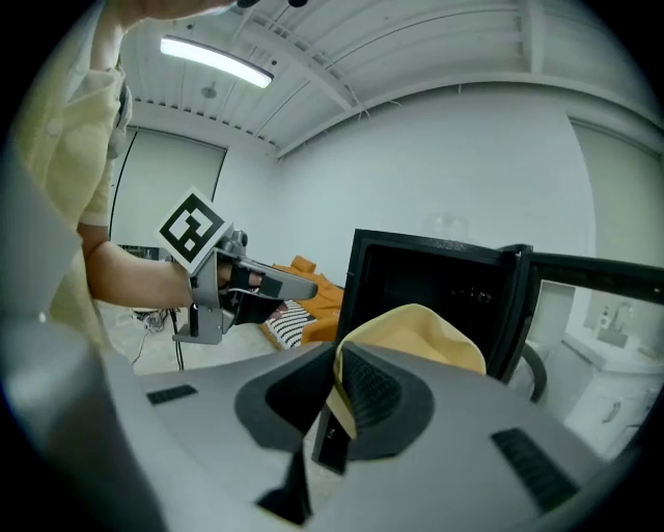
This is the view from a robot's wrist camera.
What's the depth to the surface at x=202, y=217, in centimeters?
Around 12.3 cm

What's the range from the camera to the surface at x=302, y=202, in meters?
Around 2.017 m

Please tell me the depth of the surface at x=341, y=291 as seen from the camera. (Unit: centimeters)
Around 136.9 cm

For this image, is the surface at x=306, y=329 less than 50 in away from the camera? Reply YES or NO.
YES

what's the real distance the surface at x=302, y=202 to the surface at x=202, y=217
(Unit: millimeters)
Around 2083 mm

